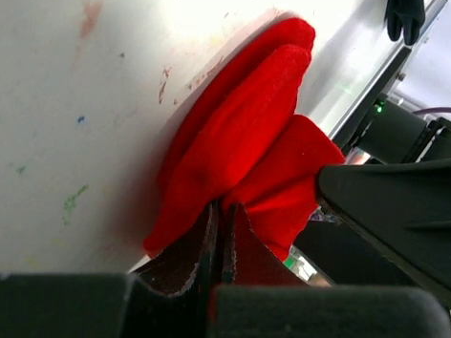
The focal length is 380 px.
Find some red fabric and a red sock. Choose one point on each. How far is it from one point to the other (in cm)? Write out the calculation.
Red fabric: pixel (292, 31), depth ≈ 11.7 cm
Red sock: pixel (244, 126), depth ≈ 10.9 cm
Gap across the image ≈ 3.5 cm
Depth gap = 11.7 − 10.9 = 0.8 cm
Distance = √(gap across the image² + depth gap²) = √(3.5² + 0.8²) = 3.6 cm
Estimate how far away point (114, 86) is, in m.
0.070
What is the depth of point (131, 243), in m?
0.117
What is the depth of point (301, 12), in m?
0.124
